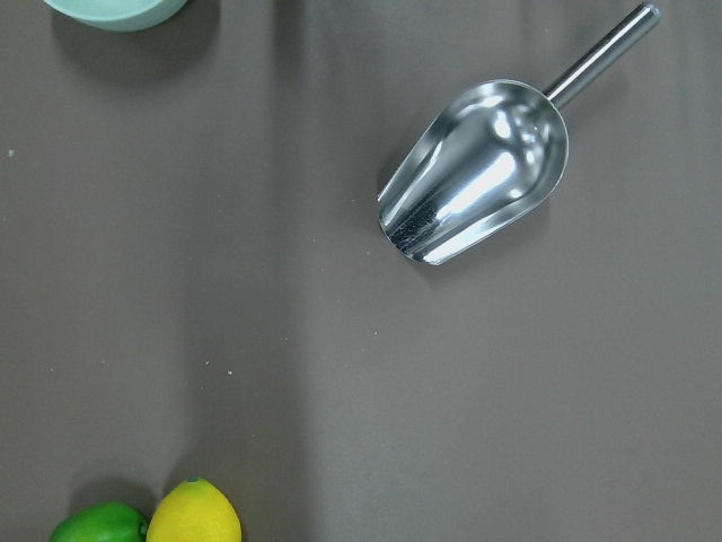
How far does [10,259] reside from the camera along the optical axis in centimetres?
41.1

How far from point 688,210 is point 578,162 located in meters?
0.093

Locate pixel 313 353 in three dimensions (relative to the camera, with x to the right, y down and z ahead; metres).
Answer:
(-0.038, 0.066, 0.406)

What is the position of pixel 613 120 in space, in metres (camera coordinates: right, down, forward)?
(0.195, -0.116, 0.406)

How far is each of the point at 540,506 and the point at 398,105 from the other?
330 mm

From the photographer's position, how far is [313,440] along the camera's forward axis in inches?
15.94

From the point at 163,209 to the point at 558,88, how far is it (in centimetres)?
30.8

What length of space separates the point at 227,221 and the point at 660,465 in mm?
385

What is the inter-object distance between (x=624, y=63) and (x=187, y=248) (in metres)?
0.371

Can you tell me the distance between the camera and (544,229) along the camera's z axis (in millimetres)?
405

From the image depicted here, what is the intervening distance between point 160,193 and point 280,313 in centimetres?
13.3

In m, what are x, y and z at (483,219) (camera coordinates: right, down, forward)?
(0.089, -0.036, 0.382)

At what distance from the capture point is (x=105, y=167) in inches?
16.19

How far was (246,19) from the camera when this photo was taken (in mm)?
412

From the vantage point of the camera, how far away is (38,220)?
411 mm

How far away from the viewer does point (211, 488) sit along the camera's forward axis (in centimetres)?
38.1

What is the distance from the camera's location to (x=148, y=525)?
0.387 meters

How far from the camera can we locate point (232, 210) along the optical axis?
0.409m
